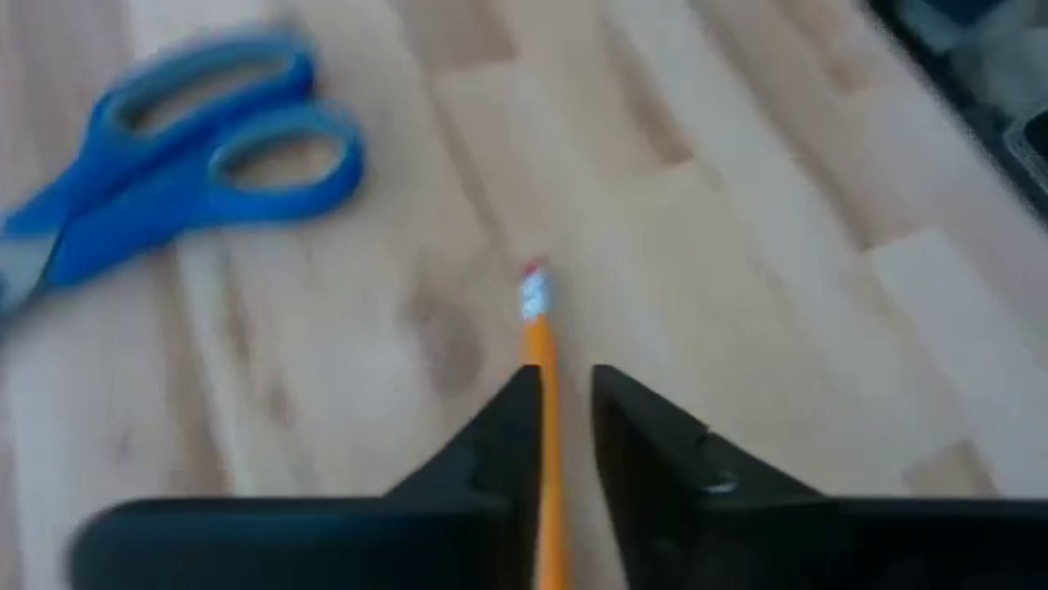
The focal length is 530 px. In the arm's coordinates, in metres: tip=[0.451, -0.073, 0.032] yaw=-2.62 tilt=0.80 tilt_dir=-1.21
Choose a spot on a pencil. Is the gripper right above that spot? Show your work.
Pencil: pixel (542, 341)
Going straight down, the gripper lands at: (538, 434)
Gap right in the picture ≈ 0.001 m
Gap up in the picture ≈ 0.026 m
Picture right, in the arm's axes = (cos(yaw), sin(yaw)) = (cos(-2.62), sin(-2.62)) = (-0.867, -0.498)
Picture up, in the arm's axes = (-sin(yaw), cos(yaw)) = (0.498, -0.867)
Move = gap right * picture right + gap up * picture up = 0.001 * (-0.867, -0.498) + 0.026 * (0.498, -0.867) = (0.012, -0.023) m
New position = tip + move = (0.451, -0.073) + (0.012, -0.023) = (0.463, -0.096) m
Length of the move = sqrt(0.012^2 + (-0.023)^2) = 0.026 m
Lined up (within 0.02 m)? 0.026 >= 0.02, so no
